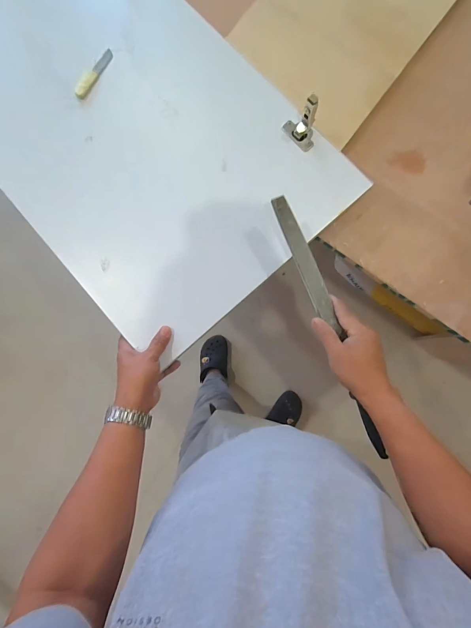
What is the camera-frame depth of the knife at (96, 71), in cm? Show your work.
Edge pixels: (110, 49), (77, 98)
Real span across the view ≈ 10.4 cm
Apparent span = √((110 - 77)² + (98 - 49)²) = 59 px
Focal length ≈ 320 px
Depth = focal length × real span / apparent span = 320 × 10.4 / 59 = 56.4 cm
